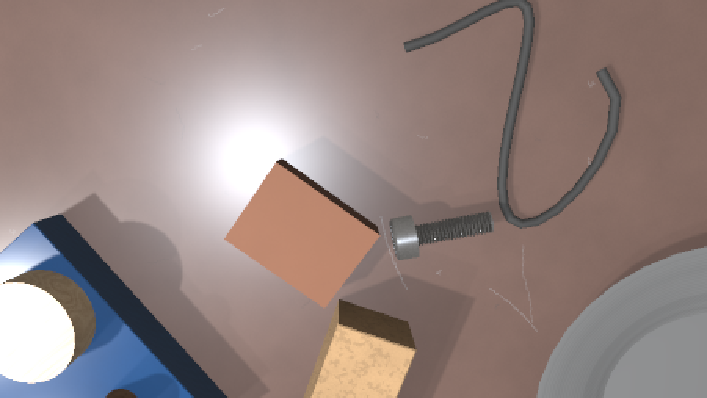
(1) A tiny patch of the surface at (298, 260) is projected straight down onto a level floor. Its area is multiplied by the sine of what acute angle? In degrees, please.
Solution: 90 degrees.
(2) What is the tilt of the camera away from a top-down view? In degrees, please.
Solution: 8 degrees.
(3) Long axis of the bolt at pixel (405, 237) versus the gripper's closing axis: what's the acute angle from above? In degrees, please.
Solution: 13 degrees.
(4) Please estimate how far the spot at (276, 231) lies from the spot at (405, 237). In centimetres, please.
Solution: 7 centimeters.
